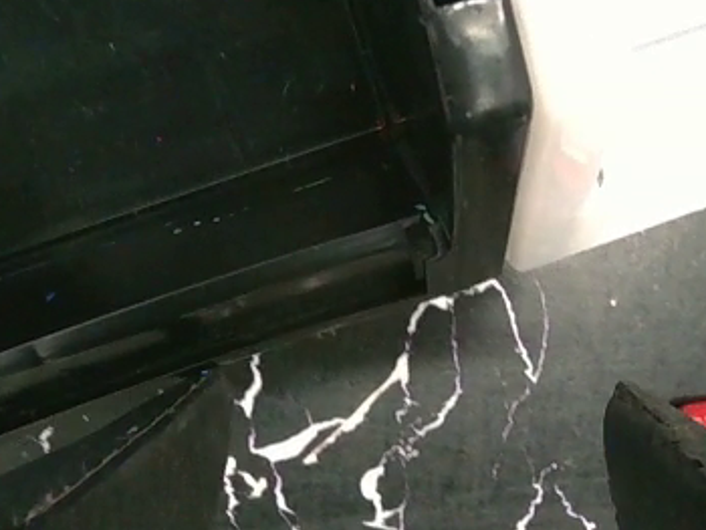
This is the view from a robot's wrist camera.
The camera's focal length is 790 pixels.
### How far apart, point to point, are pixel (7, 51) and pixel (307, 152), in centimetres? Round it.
around 6cm

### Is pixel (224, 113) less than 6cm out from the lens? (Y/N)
N

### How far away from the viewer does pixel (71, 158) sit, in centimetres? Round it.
around 16cm

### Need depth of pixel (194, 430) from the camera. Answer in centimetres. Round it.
around 13cm

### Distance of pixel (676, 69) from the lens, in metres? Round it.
around 0.15m

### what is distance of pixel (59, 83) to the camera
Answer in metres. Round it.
around 0.15m

